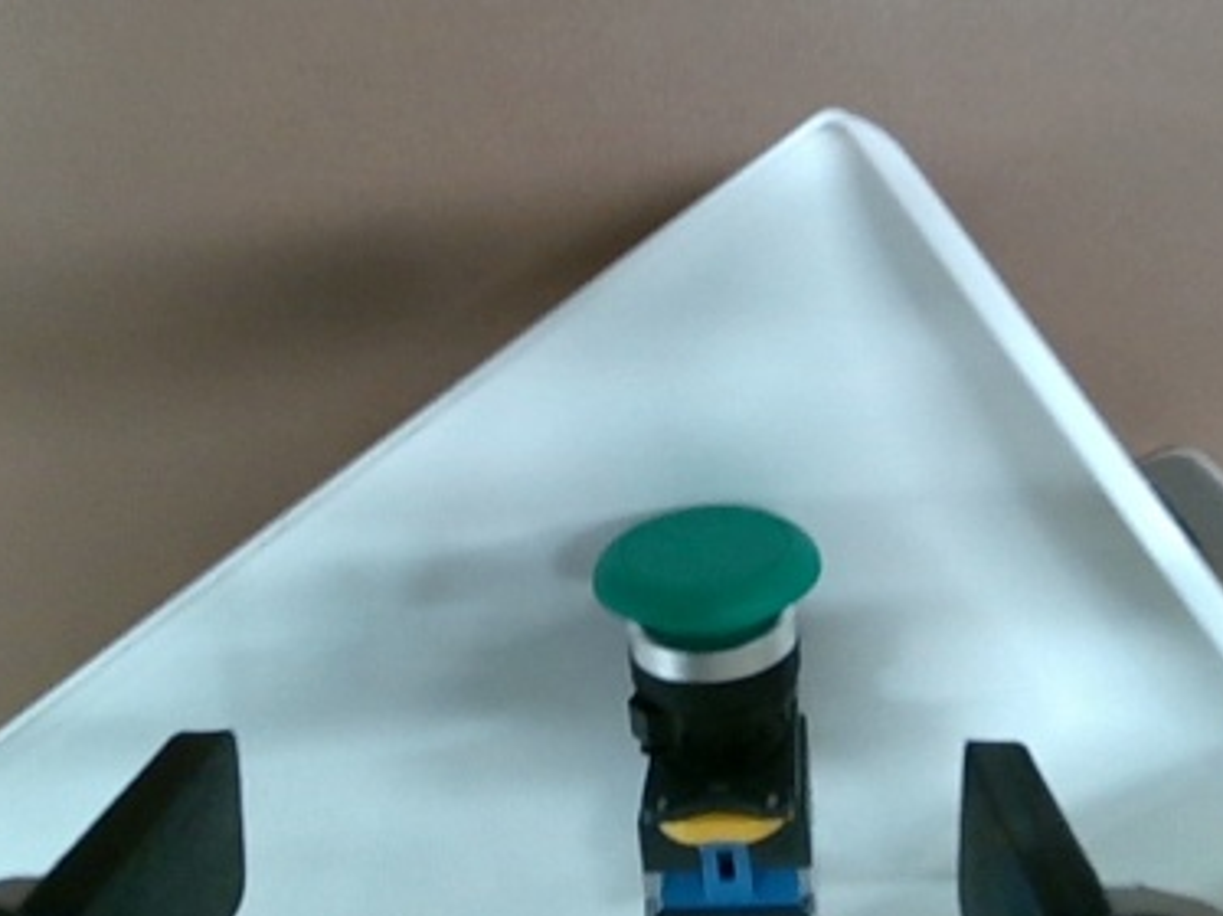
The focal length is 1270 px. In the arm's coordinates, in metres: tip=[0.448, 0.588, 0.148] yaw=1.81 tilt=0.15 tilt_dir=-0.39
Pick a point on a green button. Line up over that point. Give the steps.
Green button: at (714, 708)
Where the gripper would land: (653, 613)
Offset right in the image ≈ 0.010 m
Offset up in the image ≈ -0.017 m
Image right, in the arm's axes = (cos(yaw), sin(yaw)) = (cos(1.81), sin(1.81)) = (-0.237, 0.972)
Image up, in the arm's axes = (-sin(yaw), cos(yaw)) = (-0.972, -0.237)
Move = offset right × image right + offset up × image up = 0.010 × (-0.237, 0.972) + (-0.017) × (-0.972, -0.237) = (0.014, 0.014) m
Goal = tip + move = (0.448, 0.588) + (0.014, 0.014) = (0.462, 0.602) m
Length of the move = √(0.014² + 0.014²) = 0.01980 m
Lined up before the move (within 0.02 m)? 0.01980 < 0.02, so yes
